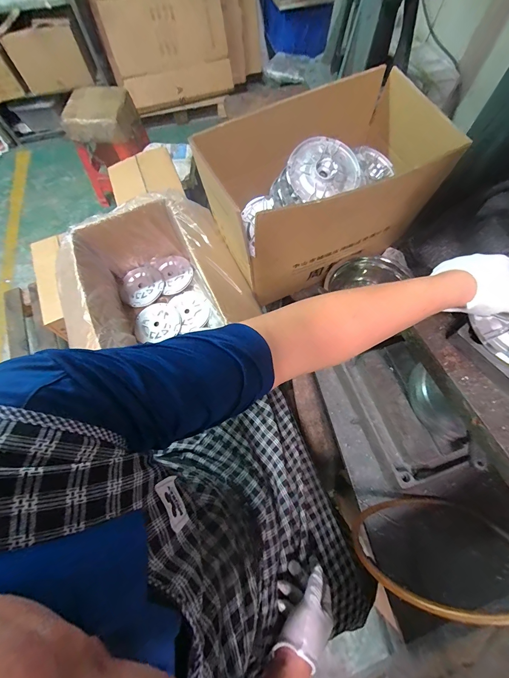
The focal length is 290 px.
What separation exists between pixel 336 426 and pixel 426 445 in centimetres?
17.3

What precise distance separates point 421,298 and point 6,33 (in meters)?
2.39

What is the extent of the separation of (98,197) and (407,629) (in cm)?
222.5

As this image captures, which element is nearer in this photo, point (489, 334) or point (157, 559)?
point (157, 559)

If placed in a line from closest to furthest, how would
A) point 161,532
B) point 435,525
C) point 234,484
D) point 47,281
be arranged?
point 161,532 → point 234,484 → point 435,525 → point 47,281

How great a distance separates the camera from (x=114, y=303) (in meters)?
0.79

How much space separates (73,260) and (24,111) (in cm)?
218.6

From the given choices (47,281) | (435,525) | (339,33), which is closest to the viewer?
(435,525)

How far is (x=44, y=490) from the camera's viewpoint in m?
0.17

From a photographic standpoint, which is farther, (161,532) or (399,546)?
(399,546)

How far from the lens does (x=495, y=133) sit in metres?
0.59

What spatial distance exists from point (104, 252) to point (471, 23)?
61.86 inches

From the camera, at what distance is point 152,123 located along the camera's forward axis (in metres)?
1.88

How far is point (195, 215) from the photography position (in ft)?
2.47

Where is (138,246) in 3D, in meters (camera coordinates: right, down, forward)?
(-0.335, -0.267, 0.841)

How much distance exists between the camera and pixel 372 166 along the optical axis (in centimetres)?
59.3

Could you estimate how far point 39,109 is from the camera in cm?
191.5

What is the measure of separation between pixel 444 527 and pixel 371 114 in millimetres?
908

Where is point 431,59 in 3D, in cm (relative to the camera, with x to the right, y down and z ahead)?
(72.4, -114.3, 119.2)

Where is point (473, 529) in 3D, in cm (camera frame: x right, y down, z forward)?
(42.4, 37.0, 56.6)

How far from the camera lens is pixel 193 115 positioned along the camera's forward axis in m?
1.96

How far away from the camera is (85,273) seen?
0.72 meters

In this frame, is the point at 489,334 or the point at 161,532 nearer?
the point at 161,532
